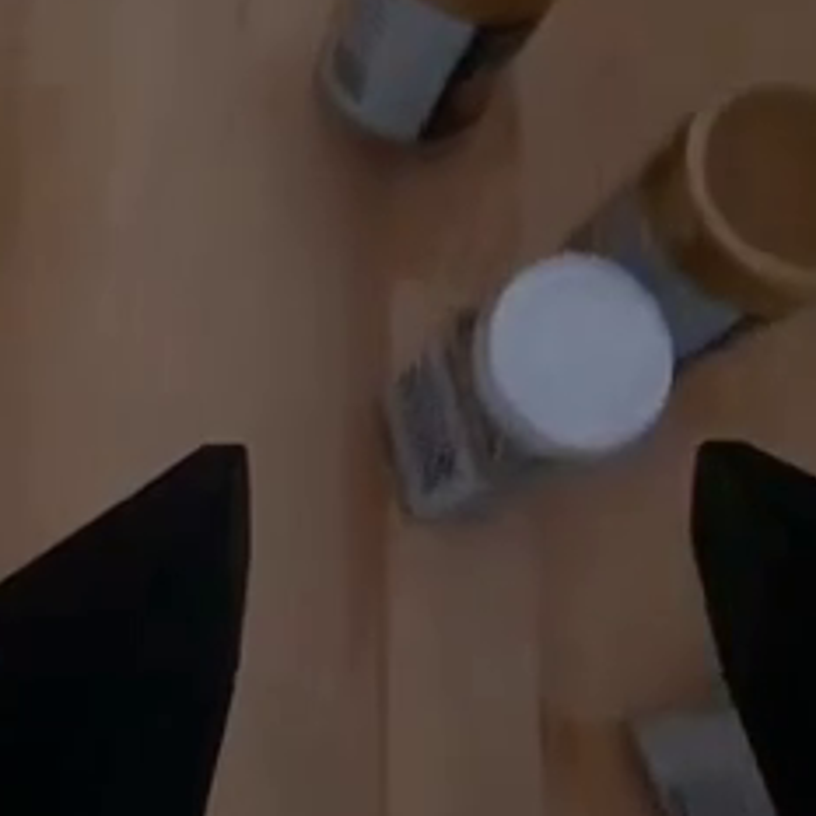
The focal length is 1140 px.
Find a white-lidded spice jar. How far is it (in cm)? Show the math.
Position in the image: (534, 386)
Edge pixels: (487, 302), (555, 464)
Apparent span = √((555 - 487)² + (464 - 302)²) = 176 px
Actual span ≈ 3.9 cm
Distance = focal length · actual span / apparent span = 1140 · 3.9 / 176 = 25.3 cm
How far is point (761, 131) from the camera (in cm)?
28.9
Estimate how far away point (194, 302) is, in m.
0.355
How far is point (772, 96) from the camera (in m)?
0.287
